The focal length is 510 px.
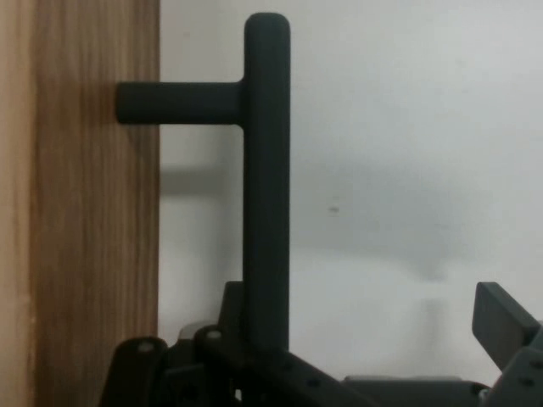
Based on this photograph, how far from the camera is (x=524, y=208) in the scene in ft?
0.791

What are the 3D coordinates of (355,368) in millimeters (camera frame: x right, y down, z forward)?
(39, 78, 244)

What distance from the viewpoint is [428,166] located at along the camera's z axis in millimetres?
244

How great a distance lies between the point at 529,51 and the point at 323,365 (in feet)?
0.579

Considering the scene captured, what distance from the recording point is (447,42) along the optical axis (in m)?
0.244

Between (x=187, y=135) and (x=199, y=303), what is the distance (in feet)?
0.268

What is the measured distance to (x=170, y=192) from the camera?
24.7 centimetres

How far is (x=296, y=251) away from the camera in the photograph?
24.6 cm

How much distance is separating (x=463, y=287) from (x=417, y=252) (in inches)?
1.05

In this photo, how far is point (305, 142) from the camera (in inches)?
9.73

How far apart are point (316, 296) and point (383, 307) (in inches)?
1.27

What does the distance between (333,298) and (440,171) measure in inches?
3.10

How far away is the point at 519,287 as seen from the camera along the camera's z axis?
24.1 centimetres

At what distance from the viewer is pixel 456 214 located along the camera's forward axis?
0.796 ft

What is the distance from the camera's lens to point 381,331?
9.59 inches

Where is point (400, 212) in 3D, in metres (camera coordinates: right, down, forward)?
(0.061, 0.005, 0.244)

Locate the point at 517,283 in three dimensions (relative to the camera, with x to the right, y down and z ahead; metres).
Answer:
(0.114, 0.038, 0.241)

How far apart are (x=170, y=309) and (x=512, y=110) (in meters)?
0.186
